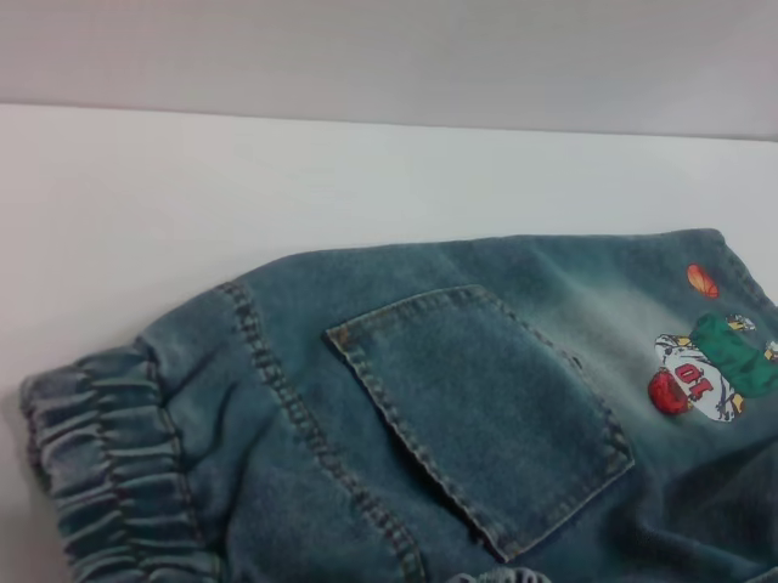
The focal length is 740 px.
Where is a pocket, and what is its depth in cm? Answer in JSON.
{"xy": [499, 413], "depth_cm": 34.0}
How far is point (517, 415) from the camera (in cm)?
34.4
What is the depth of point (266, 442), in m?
0.268
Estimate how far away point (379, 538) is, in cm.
25.2
